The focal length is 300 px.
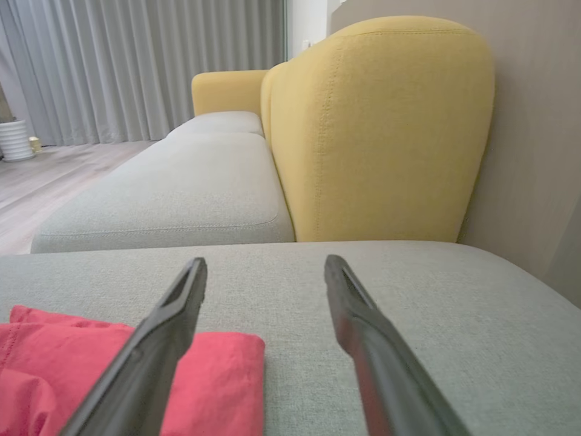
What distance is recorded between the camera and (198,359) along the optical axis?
0.652 feet

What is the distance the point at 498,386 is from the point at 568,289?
0.354 metres

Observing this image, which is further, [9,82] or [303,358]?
[9,82]

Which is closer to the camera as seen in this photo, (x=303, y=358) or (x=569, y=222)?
(x=303, y=358)

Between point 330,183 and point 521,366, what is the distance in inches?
14.16

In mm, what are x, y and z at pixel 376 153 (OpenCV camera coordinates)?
(138, -103, 508)

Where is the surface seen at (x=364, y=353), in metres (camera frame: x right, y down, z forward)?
(0.018, 0.034, 0.074)

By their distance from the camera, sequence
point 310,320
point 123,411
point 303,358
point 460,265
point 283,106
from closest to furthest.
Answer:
point 123,411, point 303,358, point 310,320, point 460,265, point 283,106

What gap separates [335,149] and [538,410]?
402 mm

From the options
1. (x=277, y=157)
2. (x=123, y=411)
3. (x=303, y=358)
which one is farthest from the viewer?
(x=277, y=157)

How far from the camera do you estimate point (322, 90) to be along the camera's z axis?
49.9 cm

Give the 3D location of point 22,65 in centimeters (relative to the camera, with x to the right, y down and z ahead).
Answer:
(-298.9, -172.4, 309.6)

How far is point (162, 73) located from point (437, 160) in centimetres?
362.8

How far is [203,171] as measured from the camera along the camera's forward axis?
0.816 metres

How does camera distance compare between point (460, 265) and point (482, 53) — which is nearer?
point (460, 265)

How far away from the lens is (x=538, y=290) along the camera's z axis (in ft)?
1.200

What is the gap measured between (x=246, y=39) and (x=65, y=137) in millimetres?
2463

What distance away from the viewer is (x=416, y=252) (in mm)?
438

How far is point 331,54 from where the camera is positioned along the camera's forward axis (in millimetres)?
495

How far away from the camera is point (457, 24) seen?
0.491m

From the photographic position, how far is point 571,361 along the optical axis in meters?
0.257

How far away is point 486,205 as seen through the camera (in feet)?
1.855

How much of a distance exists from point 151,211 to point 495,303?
592 mm
